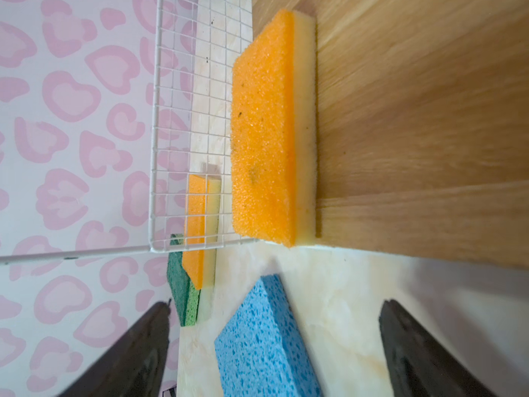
Relative to where the gripper currently aims, the blue sponge lies 0.5 centimetres to the left and 9.3 centimetres down.
Relative to the camera, the blue sponge sits at a depth of 16.7 centimetres.
